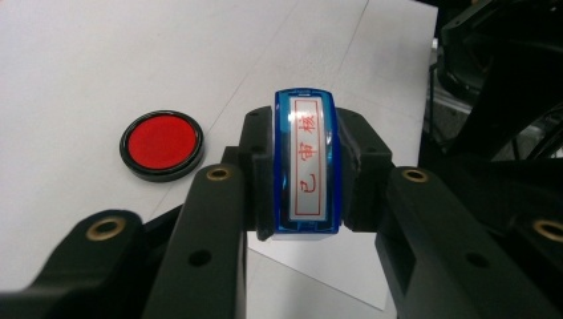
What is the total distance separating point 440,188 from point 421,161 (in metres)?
0.282

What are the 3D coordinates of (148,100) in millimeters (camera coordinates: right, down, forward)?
(-132, -58, 283)

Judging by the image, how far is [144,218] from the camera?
22.2 cm

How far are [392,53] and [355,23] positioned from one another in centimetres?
7.1

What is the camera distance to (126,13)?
0.348 metres

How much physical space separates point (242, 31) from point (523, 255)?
1.189ft

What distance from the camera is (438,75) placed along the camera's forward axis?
0.782 metres

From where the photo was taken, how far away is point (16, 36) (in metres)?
0.306

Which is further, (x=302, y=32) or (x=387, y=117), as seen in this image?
(x=302, y=32)

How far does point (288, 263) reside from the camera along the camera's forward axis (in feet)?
0.718

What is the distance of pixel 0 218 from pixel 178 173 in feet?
0.419

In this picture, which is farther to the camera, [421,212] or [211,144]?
[211,144]

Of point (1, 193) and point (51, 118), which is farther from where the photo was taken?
point (51, 118)

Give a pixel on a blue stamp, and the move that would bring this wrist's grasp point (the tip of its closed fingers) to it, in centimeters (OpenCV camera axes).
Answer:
[306, 162], offset (0.4, 0.6, -0.9)

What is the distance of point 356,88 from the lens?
0.332 metres

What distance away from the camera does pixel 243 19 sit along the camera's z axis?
37.2 cm

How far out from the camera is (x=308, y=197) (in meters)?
0.098

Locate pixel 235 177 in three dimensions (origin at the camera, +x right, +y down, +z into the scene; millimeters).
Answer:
(-13, 5, 80)
